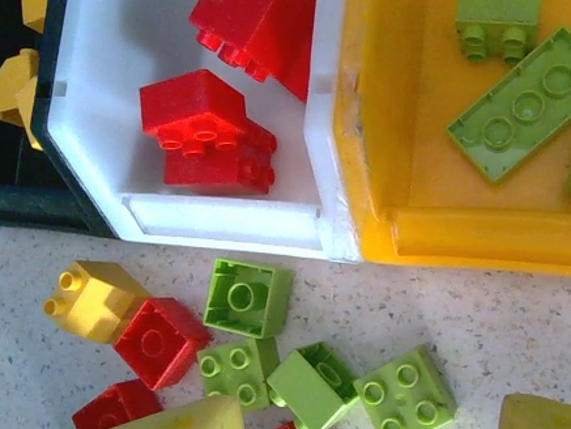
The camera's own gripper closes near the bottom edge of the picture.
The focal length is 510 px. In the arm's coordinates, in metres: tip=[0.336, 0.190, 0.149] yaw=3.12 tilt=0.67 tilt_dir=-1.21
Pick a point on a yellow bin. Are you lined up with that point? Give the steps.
Yellow bin: at (518, 240)
Spot straight below the gripper: (458, 356)
Offset right in the picture ≈ 0.028 m
Offset up in the picture ≈ 0.045 m
Picture right, in the arm's axes = (cos(yaw), sin(yaw)) = (cos(3.12), sin(3.12)) = (-1.000, 0.022)
Picture up, in the arm's axes = (-sin(yaw), cos(yaw)) = (-0.022, -1.000)
Move = offset right × picture right + offset up × picture up = 0.028 × (-1.000, 0.022) + 0.045 × (-0.022, -1.000) = (-0.029, -0.044) m
Target = tip + move = (0.336, 0.190) + (-0.029, -0.044) = (0.307, 0.146) m
Distance to move = √((-0.029)² + (-0.044)²) = 0.053 m
Lined up (within 0.02 m)? 0.053 ≥ 0.02, so no
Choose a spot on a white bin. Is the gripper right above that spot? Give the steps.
White bin: at (224, 216)
Spot straight below the gripper: (458, 356)
Offset right in the picture ≈ -0.091 m
Offset up in the picture ≈ 0.060 m
Picture right, in the arm's axes = (cos(yaw), sin(yaw)) = (cos(3.12), sin(3.12)) = (-1.000, 0.022)
Picture up, in the arm's axes = (-sin(yaw), cos(yaw)) = (-0.022, -1.000)
Move = offset right × picture right + offset up × picture up = -0.091 × (-1.000, 0.022) + 0.060 × (-0.022, -1.000) = (0.090, -0.062) m
Target = tip + move = (0.336, 0.190) + (0.090, -0.062) = (0.426, 0.128) m
Distance to move = √(0.090² + (-0.062)²) = 0.109 m
Lined up (within 0.02 m)? 0.109 ≥ 0.02, so no
